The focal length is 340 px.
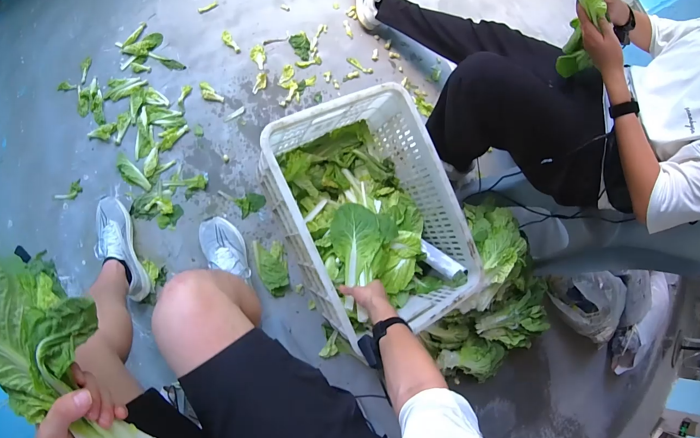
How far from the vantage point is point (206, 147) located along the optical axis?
0.86m

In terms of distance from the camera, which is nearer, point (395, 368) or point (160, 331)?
point (160, 331)

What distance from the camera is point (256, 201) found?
2.933 feet

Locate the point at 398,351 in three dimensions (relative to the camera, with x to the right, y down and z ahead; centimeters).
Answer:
(7.7, 20.4, 48.6)

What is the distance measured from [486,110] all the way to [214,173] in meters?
0.71

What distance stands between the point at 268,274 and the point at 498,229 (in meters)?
0.62

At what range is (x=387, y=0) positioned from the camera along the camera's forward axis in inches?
35.94

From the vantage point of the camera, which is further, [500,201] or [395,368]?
[500,201]

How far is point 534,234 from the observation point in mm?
1279

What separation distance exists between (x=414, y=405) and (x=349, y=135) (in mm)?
738

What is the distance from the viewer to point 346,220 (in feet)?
2.67

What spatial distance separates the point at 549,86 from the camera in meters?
0.59

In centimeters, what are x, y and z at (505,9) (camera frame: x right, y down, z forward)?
(80.4, -101.7, 128.8)

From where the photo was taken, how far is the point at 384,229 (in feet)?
2.63

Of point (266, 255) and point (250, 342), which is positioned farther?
point (266, 255)

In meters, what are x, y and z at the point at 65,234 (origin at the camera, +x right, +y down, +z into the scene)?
(-0.797, 0.055, 0.687)

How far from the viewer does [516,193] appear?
867 mm

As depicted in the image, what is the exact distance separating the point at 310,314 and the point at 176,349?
608mm

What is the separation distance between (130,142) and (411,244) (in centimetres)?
82.5

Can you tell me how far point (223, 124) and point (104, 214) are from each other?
1.384 feet

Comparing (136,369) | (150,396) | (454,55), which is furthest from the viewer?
(454,55)

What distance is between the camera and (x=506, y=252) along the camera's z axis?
29.58 inches

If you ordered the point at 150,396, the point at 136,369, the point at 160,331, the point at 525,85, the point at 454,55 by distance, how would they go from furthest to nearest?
the point at 454,55, the point at 136,369, the point at 525,85, the point at 150,396, the point at 160,331
